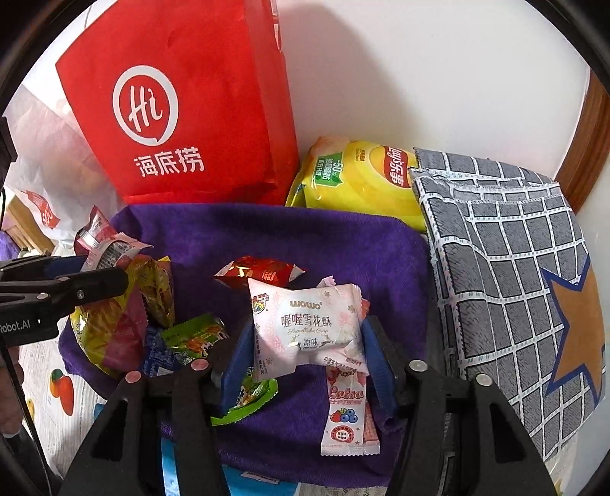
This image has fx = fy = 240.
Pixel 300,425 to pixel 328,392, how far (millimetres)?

roughly 38 millimetres

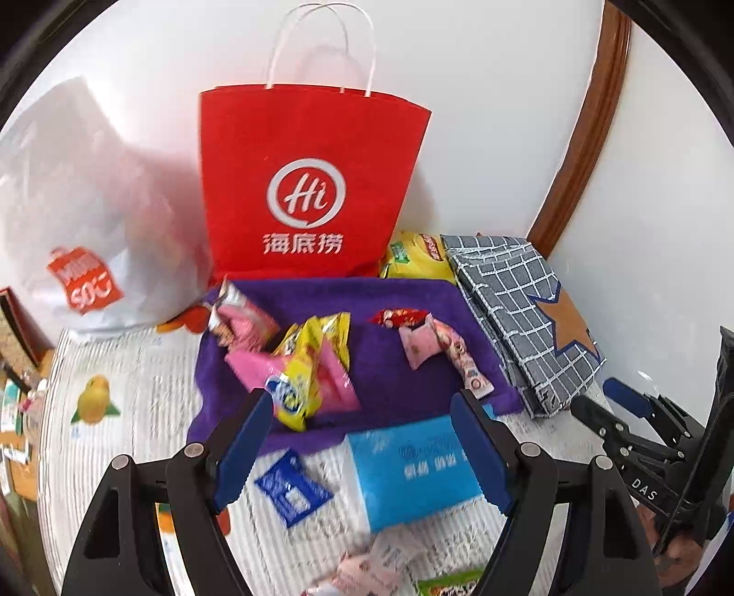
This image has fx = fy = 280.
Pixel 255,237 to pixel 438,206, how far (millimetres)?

roughly 341 millimetres

